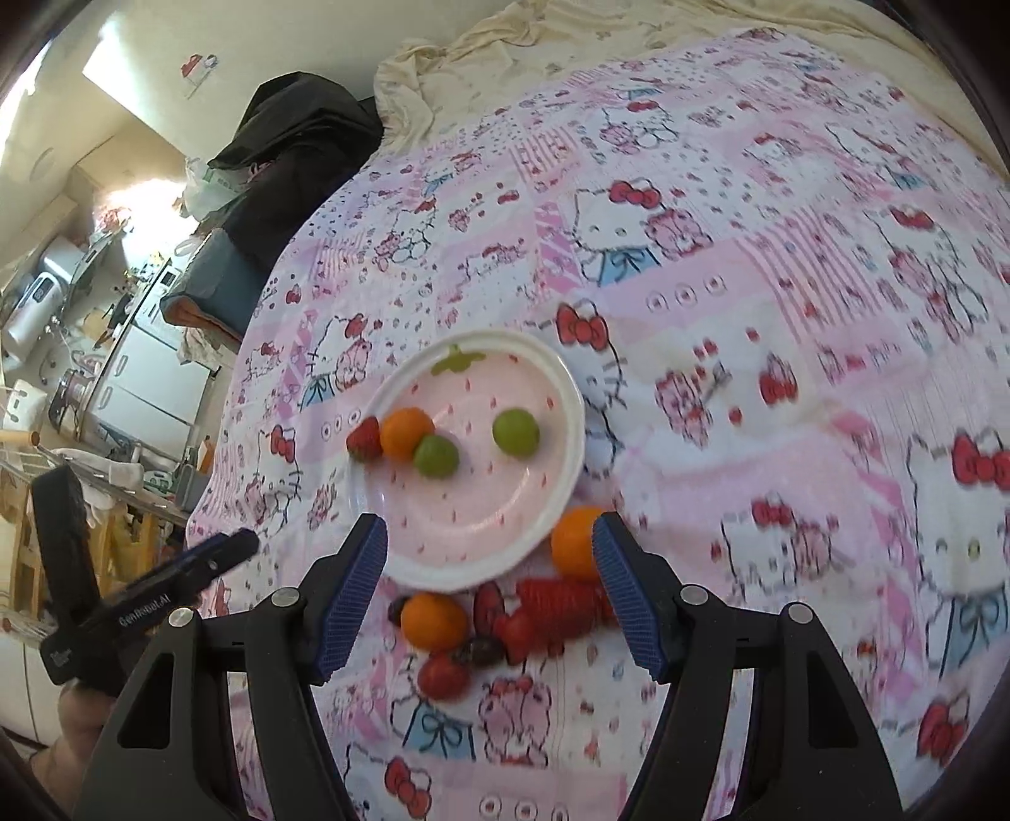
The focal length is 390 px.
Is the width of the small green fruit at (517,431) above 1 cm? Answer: yes
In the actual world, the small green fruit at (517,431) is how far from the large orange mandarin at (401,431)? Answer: 8.9 cm or so.
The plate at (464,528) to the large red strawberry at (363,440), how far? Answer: About 10.6 cm, straight-line.
